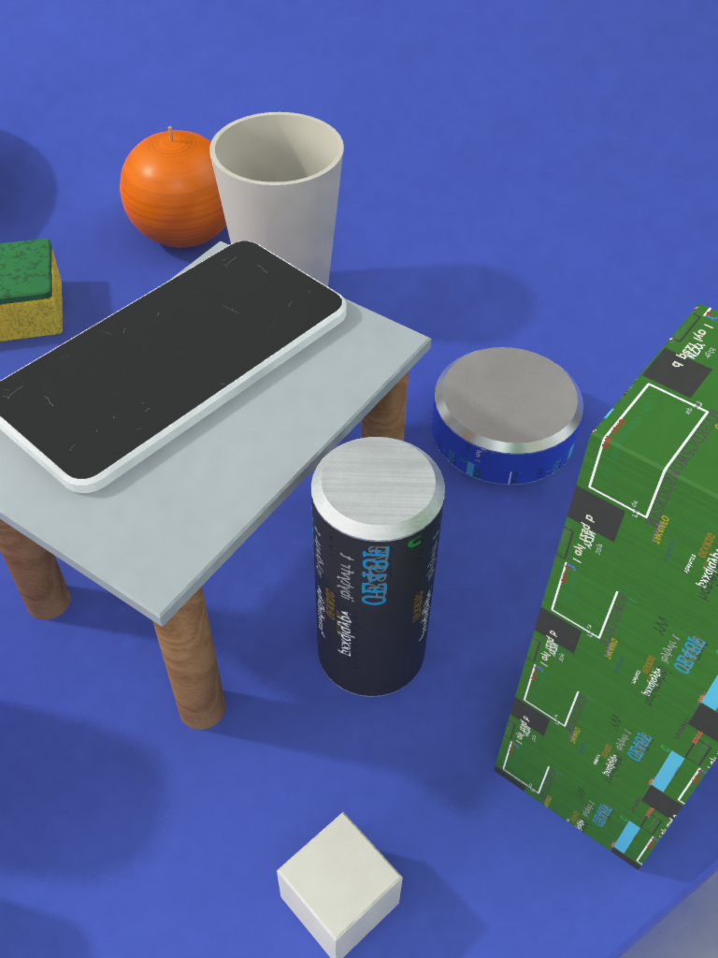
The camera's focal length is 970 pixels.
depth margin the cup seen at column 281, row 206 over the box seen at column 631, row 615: 24.7 cm
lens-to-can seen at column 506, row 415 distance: 54.0 cm
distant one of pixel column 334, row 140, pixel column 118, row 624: pixel column 334, row 140
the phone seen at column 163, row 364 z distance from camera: 43.1 cm
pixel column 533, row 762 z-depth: 41.4 cm
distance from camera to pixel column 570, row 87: 84.4 cm
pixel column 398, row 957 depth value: 39.2 cm
